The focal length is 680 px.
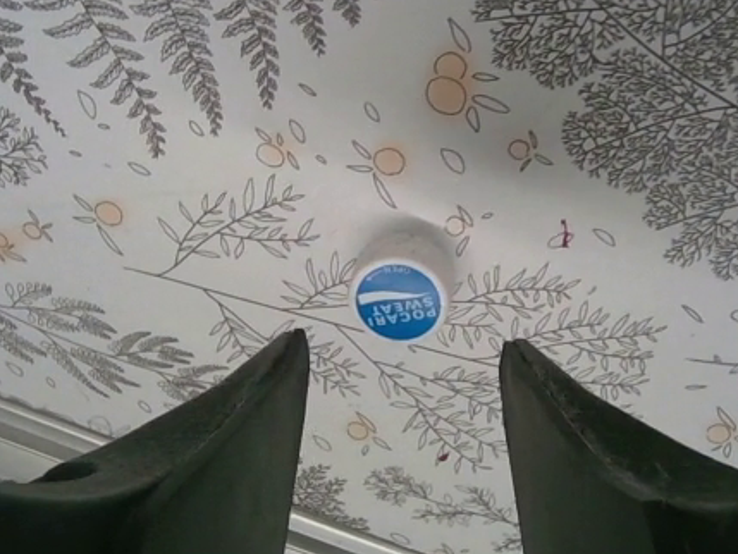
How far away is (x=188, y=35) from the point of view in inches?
7.15

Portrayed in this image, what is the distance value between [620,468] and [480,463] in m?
0.163

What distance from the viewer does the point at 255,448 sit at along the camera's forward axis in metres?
0.099

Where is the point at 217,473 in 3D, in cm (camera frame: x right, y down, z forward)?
(-1.8, 2.3, 8.1)

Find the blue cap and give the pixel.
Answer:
[399, 298]

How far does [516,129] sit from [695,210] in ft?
0.178

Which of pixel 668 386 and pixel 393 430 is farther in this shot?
pixel 393 430

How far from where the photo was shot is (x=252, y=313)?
8.62 inches

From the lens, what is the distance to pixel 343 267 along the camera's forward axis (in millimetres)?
206

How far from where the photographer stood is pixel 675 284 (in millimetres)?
191

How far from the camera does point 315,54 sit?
17.8 centimetres

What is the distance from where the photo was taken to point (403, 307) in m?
0.192

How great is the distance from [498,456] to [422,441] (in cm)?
2.6

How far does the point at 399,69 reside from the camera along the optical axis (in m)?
0.176

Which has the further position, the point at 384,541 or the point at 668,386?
the point at 384,541

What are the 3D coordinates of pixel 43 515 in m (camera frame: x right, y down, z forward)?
(-0.021, 0.016, 0.046)

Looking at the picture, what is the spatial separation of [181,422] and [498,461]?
0.519 feet

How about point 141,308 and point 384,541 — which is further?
point 384,541
